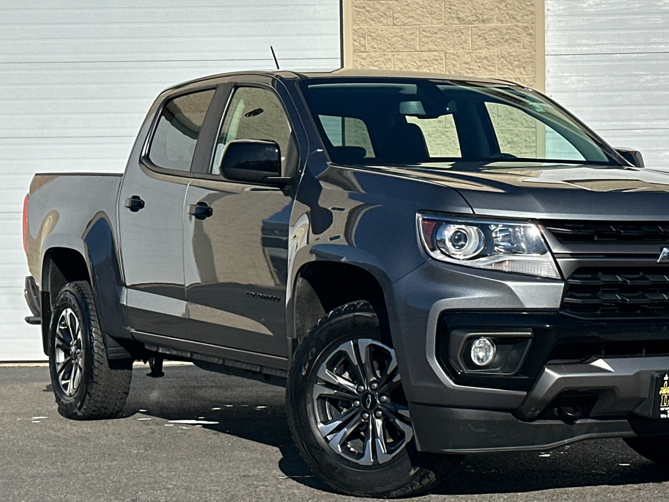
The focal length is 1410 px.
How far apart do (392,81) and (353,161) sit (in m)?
0.94

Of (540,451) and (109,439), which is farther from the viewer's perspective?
(109,439)

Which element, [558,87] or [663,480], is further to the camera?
[558,87]

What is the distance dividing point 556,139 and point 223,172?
186 centimetres

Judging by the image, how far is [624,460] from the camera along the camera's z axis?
7097 mm

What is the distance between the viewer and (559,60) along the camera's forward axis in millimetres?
12403

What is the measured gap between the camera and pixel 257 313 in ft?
22.7

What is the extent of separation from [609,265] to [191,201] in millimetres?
2628

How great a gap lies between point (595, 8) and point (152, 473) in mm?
7127

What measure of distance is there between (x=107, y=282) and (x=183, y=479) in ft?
6.53

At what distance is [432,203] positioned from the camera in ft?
18.7

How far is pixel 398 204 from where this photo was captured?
5.84 m

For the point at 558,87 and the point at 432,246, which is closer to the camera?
the point at 432,246

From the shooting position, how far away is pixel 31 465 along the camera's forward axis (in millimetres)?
7169

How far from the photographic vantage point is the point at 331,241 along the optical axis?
243 inches

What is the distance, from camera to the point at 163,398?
10112mm

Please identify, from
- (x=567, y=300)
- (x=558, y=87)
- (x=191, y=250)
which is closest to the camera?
(x=567, y=300)

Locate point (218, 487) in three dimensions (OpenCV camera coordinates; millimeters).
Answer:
(-532, 1085, 6468)

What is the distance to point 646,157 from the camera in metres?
12.4

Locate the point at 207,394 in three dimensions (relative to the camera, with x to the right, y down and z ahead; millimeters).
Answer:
(-930, 1053, 10343)

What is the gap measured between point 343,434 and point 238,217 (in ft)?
4.72

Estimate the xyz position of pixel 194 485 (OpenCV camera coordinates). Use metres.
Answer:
(-0.65, 1.09, 6.54)

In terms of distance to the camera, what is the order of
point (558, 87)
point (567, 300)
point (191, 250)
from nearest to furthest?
point (567, 300) < point (191, 250) < point (558, 87)
